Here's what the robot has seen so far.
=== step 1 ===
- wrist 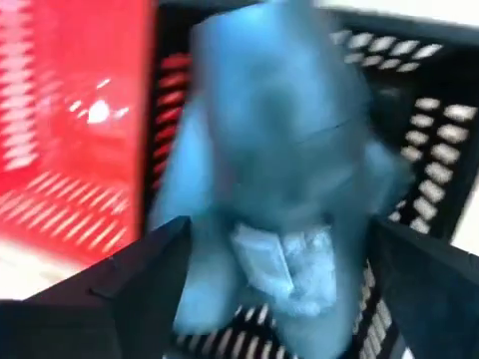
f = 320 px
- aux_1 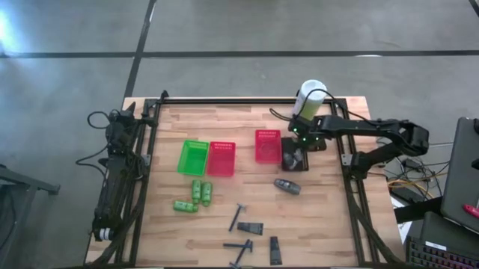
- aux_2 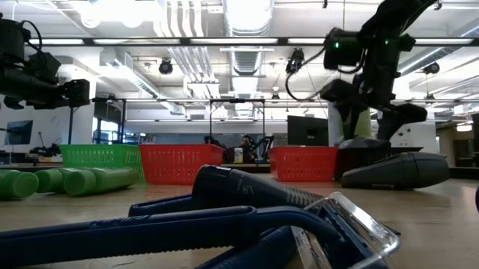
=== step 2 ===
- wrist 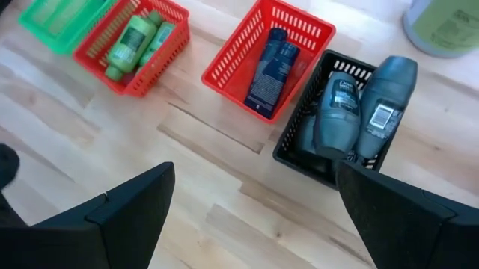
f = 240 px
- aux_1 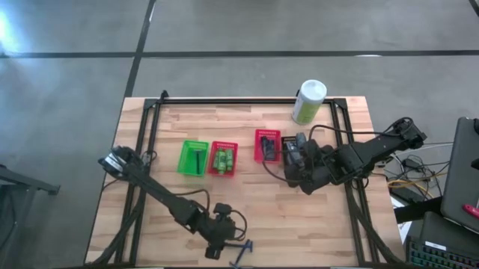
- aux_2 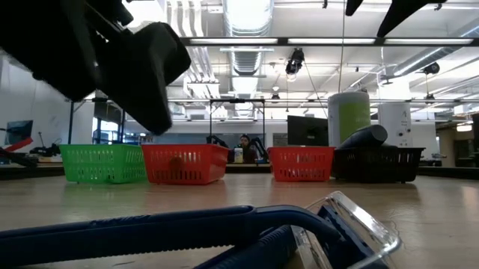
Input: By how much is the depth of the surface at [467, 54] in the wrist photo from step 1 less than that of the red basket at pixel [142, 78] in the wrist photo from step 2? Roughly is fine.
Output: 0.25 m
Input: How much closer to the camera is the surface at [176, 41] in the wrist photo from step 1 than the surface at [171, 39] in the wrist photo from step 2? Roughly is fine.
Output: 0.24 m
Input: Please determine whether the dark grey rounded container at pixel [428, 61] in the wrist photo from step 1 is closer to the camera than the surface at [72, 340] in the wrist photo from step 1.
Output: no
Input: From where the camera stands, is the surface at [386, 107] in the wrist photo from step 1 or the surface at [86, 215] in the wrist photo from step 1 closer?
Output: the surface at [386, 107] in the wrist photo from step 1
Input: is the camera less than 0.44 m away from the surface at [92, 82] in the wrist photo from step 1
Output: yes
